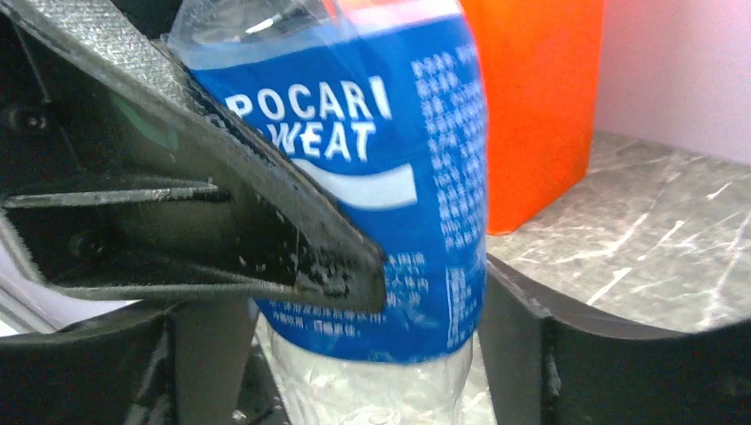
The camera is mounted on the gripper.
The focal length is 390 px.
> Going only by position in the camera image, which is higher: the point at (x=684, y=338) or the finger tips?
The finger tips are higher in the camera image.
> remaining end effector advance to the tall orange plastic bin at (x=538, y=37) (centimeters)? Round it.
36 cm forward.
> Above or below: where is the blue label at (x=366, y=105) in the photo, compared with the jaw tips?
In the photo, the blue label at (x=366, y=105) is above the jaw tips.
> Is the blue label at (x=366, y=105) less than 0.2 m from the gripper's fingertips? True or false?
true
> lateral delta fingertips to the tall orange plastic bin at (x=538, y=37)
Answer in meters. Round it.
About 0.19 m right.
